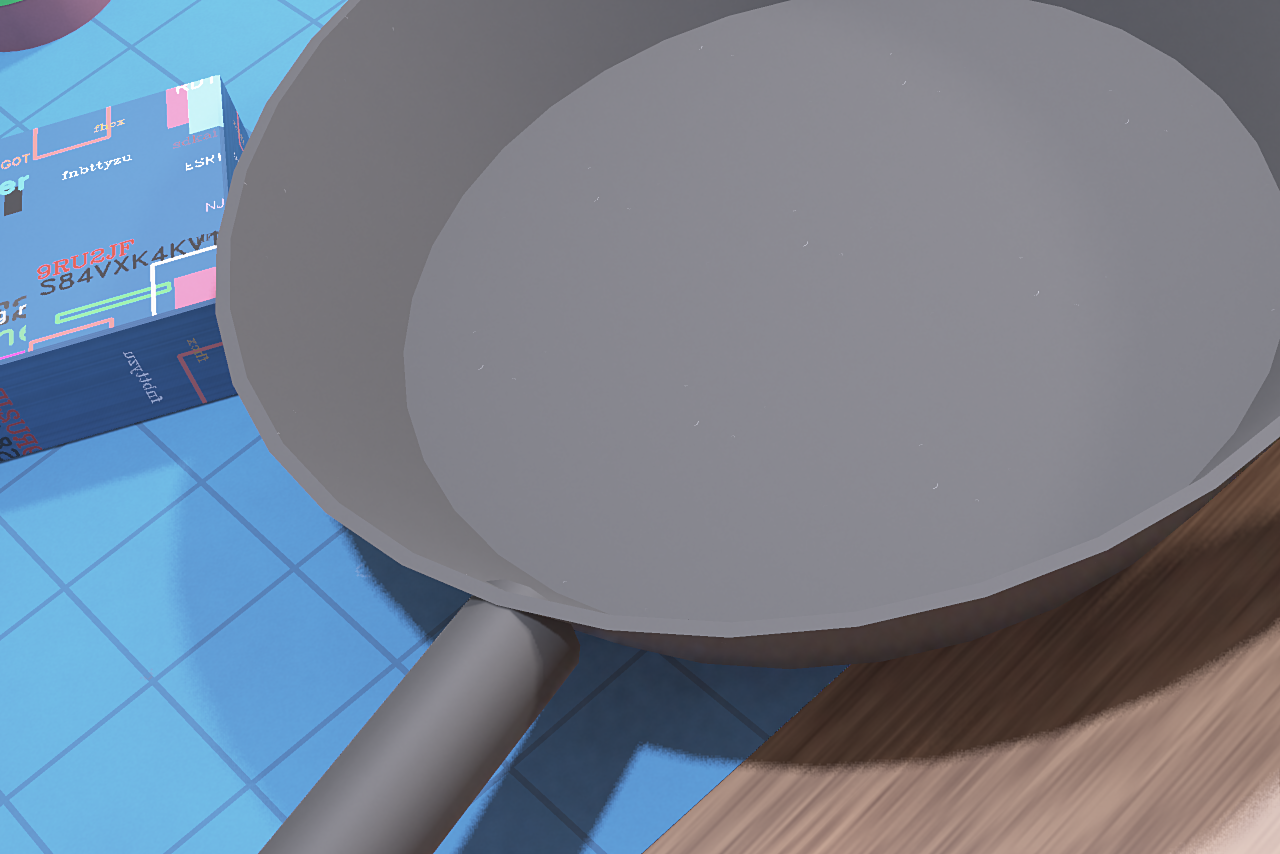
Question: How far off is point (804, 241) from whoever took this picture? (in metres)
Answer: 0.474 meters

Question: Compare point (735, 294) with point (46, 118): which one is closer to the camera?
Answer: point (735, 294)

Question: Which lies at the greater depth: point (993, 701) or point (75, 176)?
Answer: point (75, 176)

